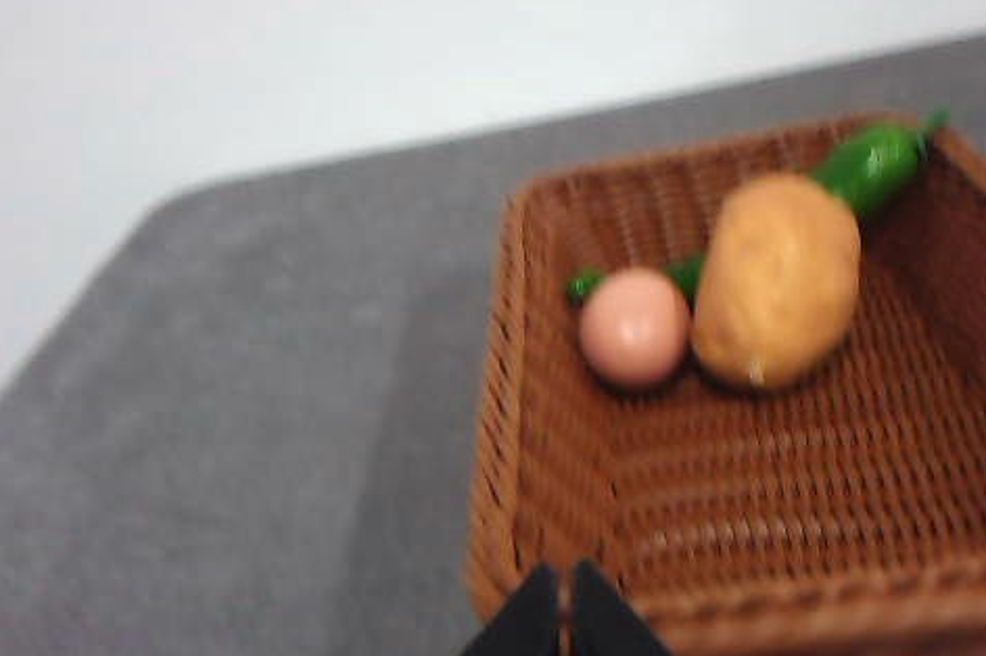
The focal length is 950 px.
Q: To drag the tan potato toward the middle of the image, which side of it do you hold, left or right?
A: left
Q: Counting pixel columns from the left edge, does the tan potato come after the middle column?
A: yes
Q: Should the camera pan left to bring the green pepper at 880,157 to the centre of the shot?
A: no
